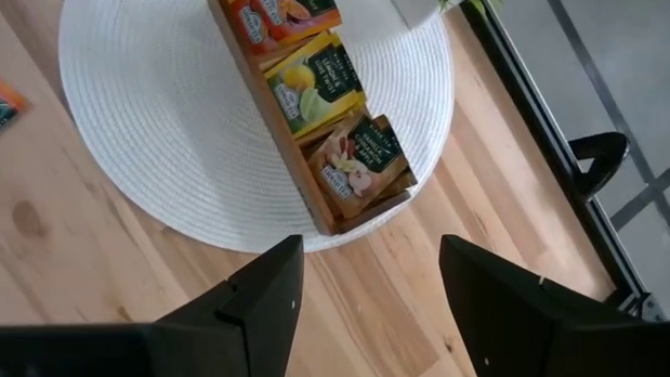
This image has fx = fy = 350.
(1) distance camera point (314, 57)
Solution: It's roughly 293 mm from the lens.
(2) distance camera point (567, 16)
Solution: It's roughly 1608 mm from the lens.
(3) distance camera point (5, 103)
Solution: It's roughly 280 mm from the lens.
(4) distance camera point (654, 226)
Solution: It's roughly 1654 mm from the lens.
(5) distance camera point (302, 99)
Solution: It's roughly 301 mm from the lens.
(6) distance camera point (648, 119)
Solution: It's roughly 1695 mm from the lens.
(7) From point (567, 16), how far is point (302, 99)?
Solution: I get 1880 mm.
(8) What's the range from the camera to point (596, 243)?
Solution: Depth: 417 mm.
